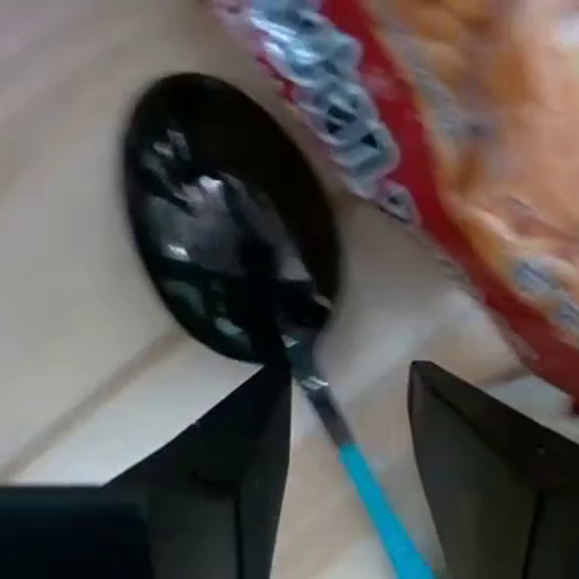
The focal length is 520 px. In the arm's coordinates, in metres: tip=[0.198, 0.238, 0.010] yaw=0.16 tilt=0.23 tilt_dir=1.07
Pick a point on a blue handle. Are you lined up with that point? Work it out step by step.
Blue handle: pixel (390, 533)
Spot straight below the gripper: (333, 353)
Error right in the image ≈ 0.016 m
Error up in the image ≈ -0.051 m
Image right, in the arm's axes = (cos(yaw), sin(yaw)) = (cos(0.16), sin(0.16)) = (0.987, 0.159)
Image up, in the arm's axes = (-sin(yaw), cos(yaw)) = (-0.159, 0.987)
Move = error right * image right + error up * image up = 0.016 * (0.987, 0.159) + (-0.051) * (-0.159, 0.987) = (0.024, -0.048) m
New position = tip + move = (0.198, 0.238) + (0.024, -0.048) = (0.222, 0.190) m
Length of the move = sqrt(0.024^2 + (-0.048)^2) = 0.054 m
Lined up (within 0.02 m)? 0.054 >= 0.02, so no
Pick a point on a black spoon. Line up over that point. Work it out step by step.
Black spoon: pixel (229, 209)
Spot straight below the gripper: (333, 353)
Error right in the image ≈ -0.025 m
Error up in the image ≈ 0.034 m
Image right, in the arm's axes = (cos(yaw), sin(yaw)) = (cos(0.16), sin(0.16)) = (0.987, 0.159)
Image up, in the arm's axes = (-sin(yaw), cos(yaw)) = (-0.159, 0.987)
Move = error right * image right + error up * image up = -0.025 * (0.987, 0.159) + 0.034 * (-0.159, 0.987) = (-0.030, 0.030) m
New position = tip + move = (0.198, 0.238) + (-0.030, 0.030) = (0.168, 0.268) m
Length of the move = sqrt((-0.030)^2 + 0.030^2) = 0.042 m
Lined up before the move (within 0.02 m)? 0.042 >= 0.02, so no
